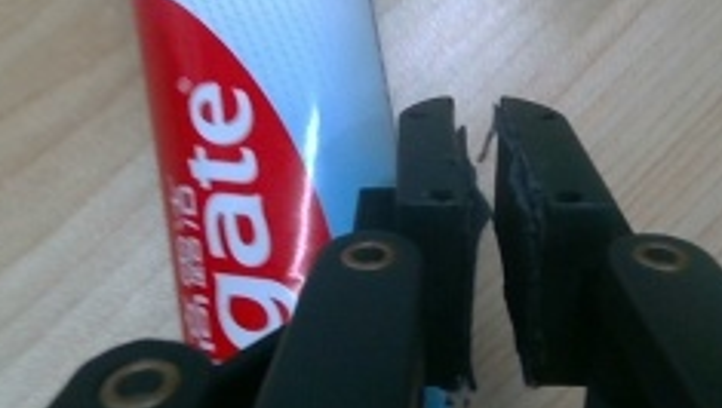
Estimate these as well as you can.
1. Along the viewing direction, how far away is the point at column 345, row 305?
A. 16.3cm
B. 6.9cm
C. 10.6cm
B
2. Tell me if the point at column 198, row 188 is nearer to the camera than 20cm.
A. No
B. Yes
B
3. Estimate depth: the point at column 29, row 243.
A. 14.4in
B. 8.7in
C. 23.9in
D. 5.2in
D
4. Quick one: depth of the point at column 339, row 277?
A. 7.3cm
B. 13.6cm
A
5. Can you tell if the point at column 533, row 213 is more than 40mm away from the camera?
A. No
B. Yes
B
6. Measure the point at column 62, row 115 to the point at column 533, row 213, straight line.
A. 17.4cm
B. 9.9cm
B
